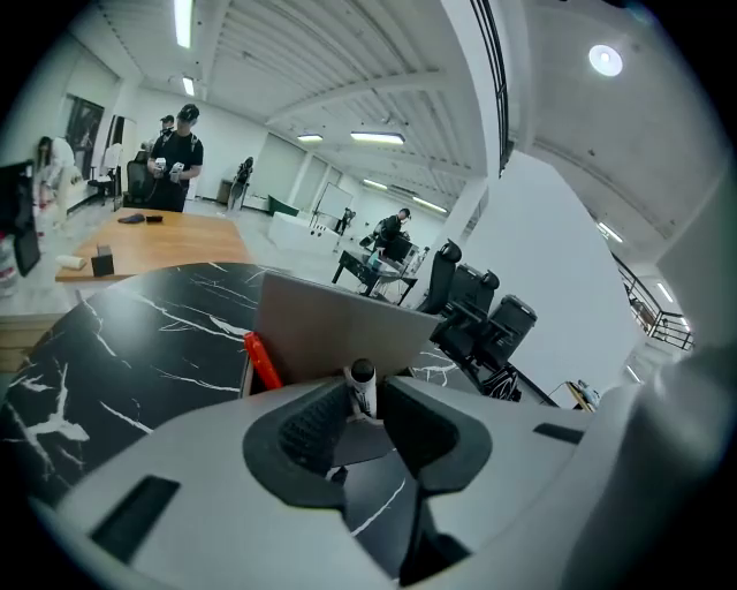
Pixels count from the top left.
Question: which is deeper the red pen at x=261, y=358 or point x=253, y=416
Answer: the red pen at x=261, y=358

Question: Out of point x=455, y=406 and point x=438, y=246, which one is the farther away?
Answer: point x=438, y=246

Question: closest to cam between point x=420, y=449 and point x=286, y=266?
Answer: point x=420, y=449

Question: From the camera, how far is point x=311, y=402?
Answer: 0.075 m

